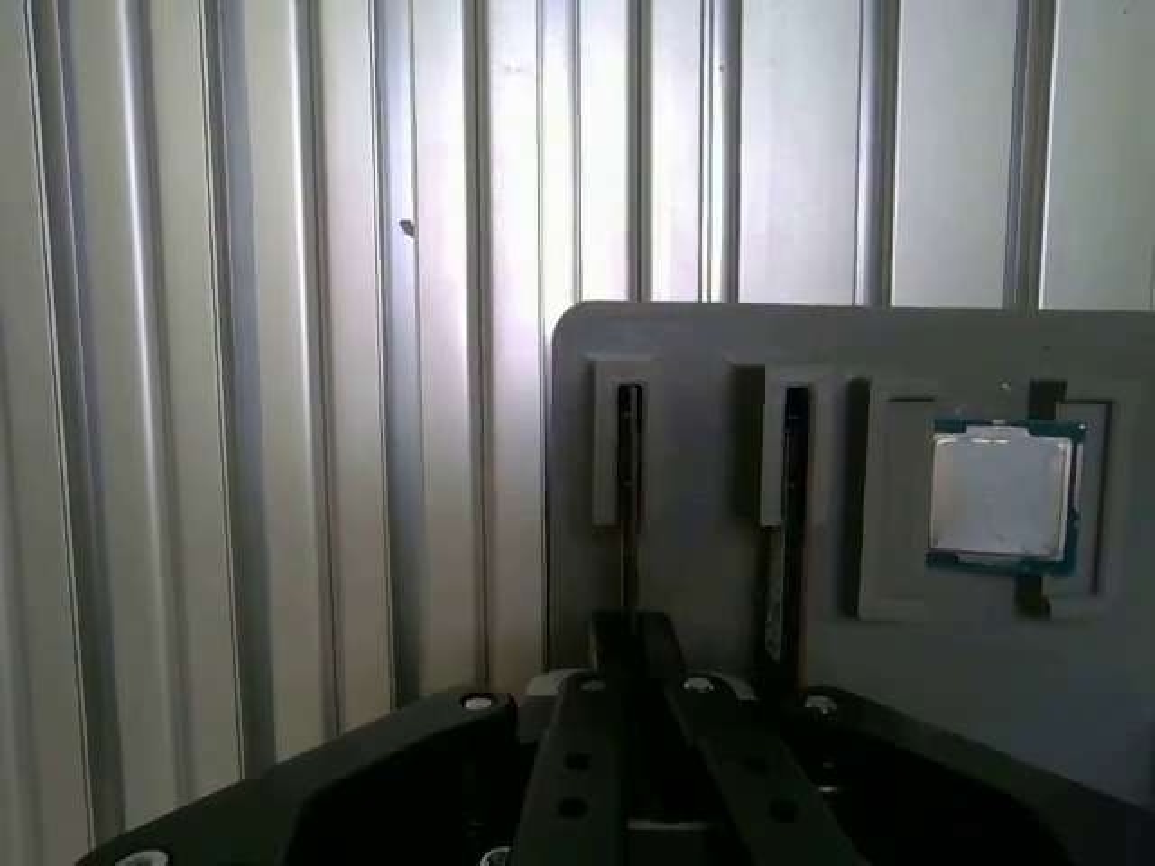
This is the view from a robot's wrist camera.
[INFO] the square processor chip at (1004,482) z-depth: 6.6in
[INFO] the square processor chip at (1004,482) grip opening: 1.3in
